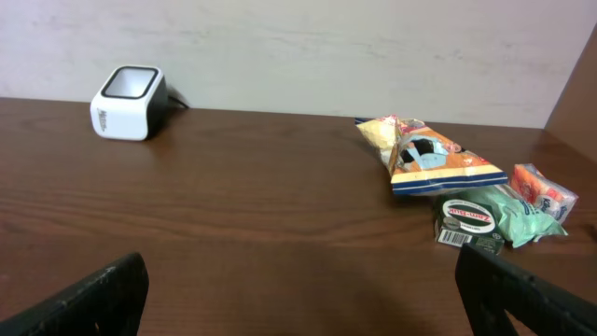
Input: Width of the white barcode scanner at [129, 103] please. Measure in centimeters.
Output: Something like 11 cm.
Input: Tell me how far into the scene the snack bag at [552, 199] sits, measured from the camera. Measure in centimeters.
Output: It's about 35 cm away.
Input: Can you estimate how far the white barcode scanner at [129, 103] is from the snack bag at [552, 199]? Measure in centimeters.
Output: I get 57 cm.
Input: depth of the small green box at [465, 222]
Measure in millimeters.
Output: About 336 mm from the camera.
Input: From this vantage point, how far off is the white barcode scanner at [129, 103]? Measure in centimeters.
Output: Maybe 45 cm.
